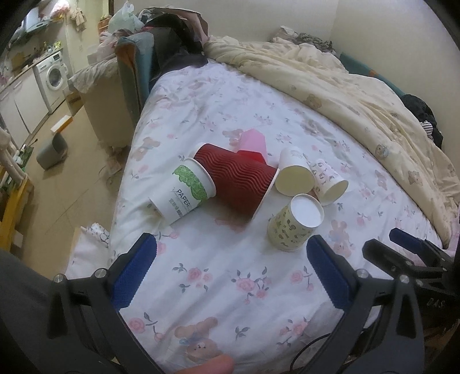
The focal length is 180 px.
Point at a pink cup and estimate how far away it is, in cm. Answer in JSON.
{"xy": [251, 146], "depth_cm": 30.0}
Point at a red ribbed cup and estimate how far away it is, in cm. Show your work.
Pixel: (241, 179)
Opposite edges: (204, 167), (265, 193)
Size in the image = √((265 - 204)² + (193 - 167)²) = 66 px
Physical size ≈ 9.4 cm
Depth = focal length · physical size / size in the image = 180 · 9.4 / 66 = 25.6 cm
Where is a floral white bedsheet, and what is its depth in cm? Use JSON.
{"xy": [218, 290], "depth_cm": 19.8}
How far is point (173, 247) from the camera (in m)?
0.223
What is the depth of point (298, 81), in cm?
53.2
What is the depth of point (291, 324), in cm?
17.0
